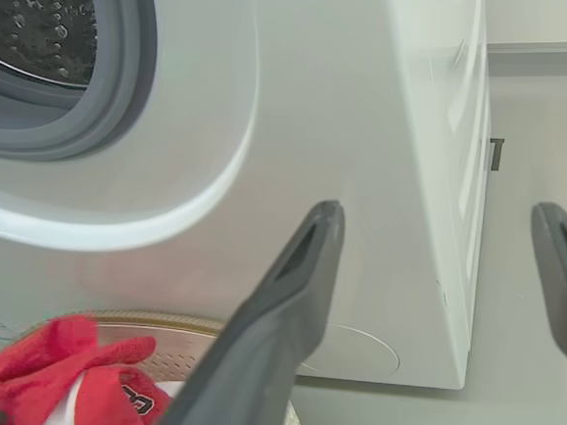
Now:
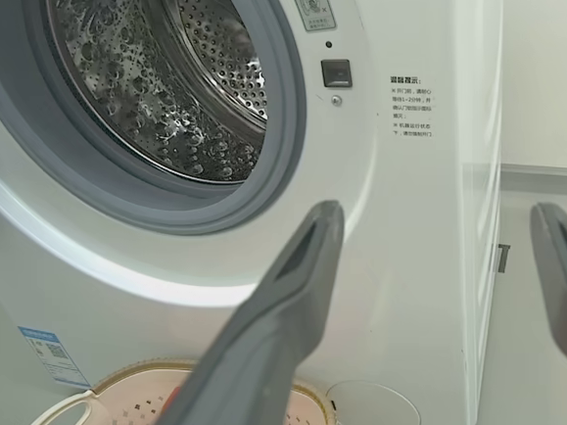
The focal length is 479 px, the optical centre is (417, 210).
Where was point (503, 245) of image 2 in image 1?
[497, 139]
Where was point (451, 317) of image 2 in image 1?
[414, 241]
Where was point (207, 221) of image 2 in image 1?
[67, 138]
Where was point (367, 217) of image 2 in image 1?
[269, 111]
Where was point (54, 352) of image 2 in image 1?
out of view
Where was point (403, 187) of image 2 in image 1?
[309, 54]
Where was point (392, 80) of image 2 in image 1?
out of view
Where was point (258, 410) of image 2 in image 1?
on the gripper
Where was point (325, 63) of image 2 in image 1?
out of view
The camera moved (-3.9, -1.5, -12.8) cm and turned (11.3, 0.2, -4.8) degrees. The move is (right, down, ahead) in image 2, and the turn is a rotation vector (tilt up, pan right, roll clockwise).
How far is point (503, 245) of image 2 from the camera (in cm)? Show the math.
Match in image 1: (497, 139)
Lens distortion: small
With the camera's turn undone = (497, 139) rotated by (-11.3, -0.2, 4.8) degrees = (496, 241)
Parallax in x = 496 - 503 = -7 px, too small to triangulate
Depth by eye ≈ 92.6 cm
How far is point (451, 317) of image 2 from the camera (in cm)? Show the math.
Match in image 1: (414, 241)
Lens distortion: small
With the camera's turn undone = (414, 241) rotated by (-11.3, -0.2, 4.8) degrees = (405, 338)
Parallax in x = 405 - 451 = -46 px
Pixels from centre = 405 - 417 = -12 px
Depth = (focal length * move right - pixels from centre * move ahead) / parallax = (479 * (-3.9) - (-12) * (-12.8)) / (-46) = (-1868.1 - 153.6) / (-46) = -2021.7 / (-46) = 44.0 cm
